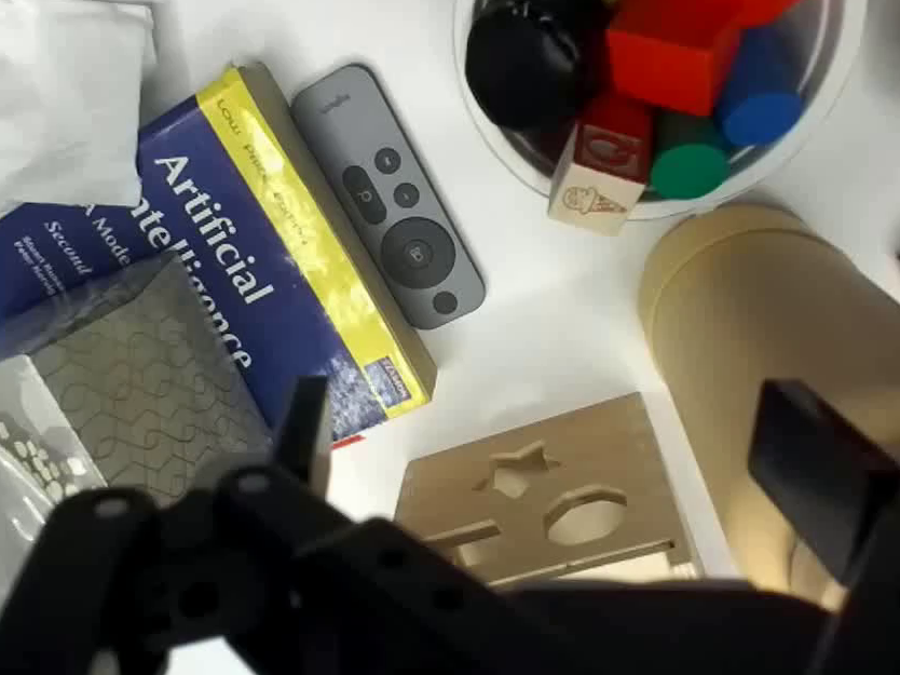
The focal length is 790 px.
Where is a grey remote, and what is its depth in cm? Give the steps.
Position in the image: (344, 118)
Endpoints: (323, 79), (457, 316)
Span in pixels = √((457 - 323)² + (316 - 79)²) = 272 px
True span ≈ 13.8 cm
Depth = focal length × true span / span in pixels = 790 × 13.8 / 272 = 40.1 cm
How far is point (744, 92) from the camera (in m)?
0.304
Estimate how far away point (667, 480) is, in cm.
35.5
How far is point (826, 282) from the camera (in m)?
0.286
